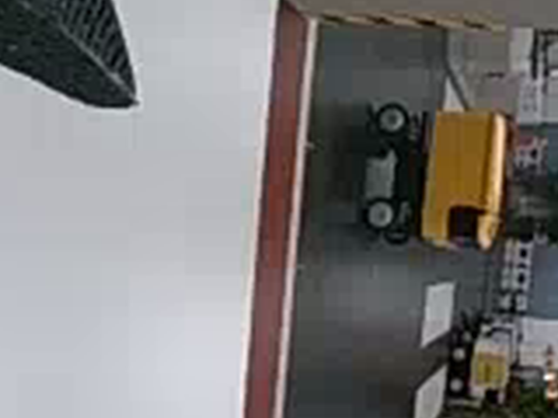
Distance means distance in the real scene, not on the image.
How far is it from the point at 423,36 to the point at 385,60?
1164 mm

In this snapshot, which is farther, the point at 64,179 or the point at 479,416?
the point at 479,416

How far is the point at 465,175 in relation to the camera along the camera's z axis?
4.109 metres

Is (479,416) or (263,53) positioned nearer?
(263,53)

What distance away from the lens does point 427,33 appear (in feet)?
18.781

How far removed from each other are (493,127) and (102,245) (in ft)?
12.756

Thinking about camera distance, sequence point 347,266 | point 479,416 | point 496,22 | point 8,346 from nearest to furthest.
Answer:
point 8,346, point 496,22, point 347,266, point 479,416

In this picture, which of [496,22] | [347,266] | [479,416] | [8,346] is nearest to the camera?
[8,346]

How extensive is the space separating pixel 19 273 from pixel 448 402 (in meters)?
9.001

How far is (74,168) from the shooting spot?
44.0 cm

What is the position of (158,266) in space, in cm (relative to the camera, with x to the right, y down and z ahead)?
(-7.5, 3.9, 51.9)

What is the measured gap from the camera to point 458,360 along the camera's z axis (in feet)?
29.756

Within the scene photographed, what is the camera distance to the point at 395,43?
483.6 centimetres

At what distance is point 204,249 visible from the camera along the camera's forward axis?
575 mm

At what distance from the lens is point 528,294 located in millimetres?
13617

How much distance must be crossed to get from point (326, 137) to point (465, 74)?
12.817ft

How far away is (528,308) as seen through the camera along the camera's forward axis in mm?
13571

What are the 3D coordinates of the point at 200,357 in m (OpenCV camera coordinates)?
(-0.056, 0.111, 0.580)

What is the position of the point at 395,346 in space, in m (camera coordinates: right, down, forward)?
(0.894, 1.048, 5.671)

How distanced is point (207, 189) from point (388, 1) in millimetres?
2352

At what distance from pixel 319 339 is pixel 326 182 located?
76.5 centimetres

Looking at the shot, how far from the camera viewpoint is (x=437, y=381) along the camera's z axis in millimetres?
8045

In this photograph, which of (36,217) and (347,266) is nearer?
(36,217)
